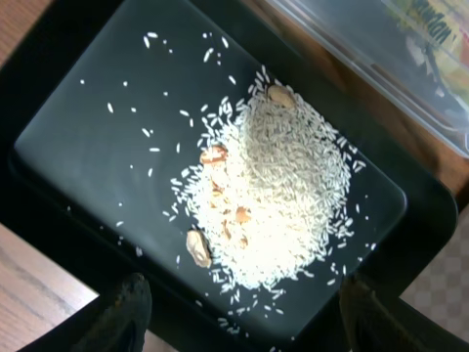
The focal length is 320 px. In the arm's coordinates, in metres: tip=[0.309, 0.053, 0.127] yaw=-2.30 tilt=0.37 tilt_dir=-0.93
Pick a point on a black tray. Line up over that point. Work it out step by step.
Black tray: at (28, 184)
Where the gripper would land: (227, 206)
Error right in the picture ≈ -0.139 m
Error up in the picture ≈ 0.016 m
Picture right, in the arm's axes = (cos(yaw), sin(yaw)) = (cos(-2.30), sin(-2.30)) = (-0.666, -0.746)
Picture up, in the arm's axes = (-sin(yaw), cos(yaw)) = (0.746, -0.666)
Move = error right × picture right + error up × picture up = -0.139 × (-0.666, -0.746) + 0.016 × (0.746, -0.666) = (0.105, 0.093) m
Target = tip + move = (0.309, 0.053) + (0.105, 0.093) = (0.414, 0.146) m
Distance to move = √(0.105² + 0.093²) = 0.140 m
Lined up before moving (within 0.02 m)? 0.140 ≥ 0.02, so no
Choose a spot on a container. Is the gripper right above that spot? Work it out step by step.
Container: at (453, 57)
Where the gripper would land: (227, 206)
Error right in the picture ≈ 0.120 m
Error up in the picture ≈ 0.092 m
Picture right, in the arm's axes = (cos(yaw), sin(yaw)) = (cos(-2.30), sin(-2.30)) = (-0.666, -0.746)
Picture up, in the arm's axes = (-sin(yaw), cos(yaw)) = (0.746, -0.666)
Move = error right × picture right + error up × picture up = 0.120 × (-0.666, -0.746) + 0.092 × (0.746, -0.666) = (-0.011, -0.151) m
Target = tip + move = (0.309, 0.053) + (-0.011, -0.151) = (0.298, -0.098) m
Distance to move = √((-0.011)² + (-0.151)²) = 0.151 m
Lined up (within 0.02 m)? 0.151 ≥ 0.02, so no
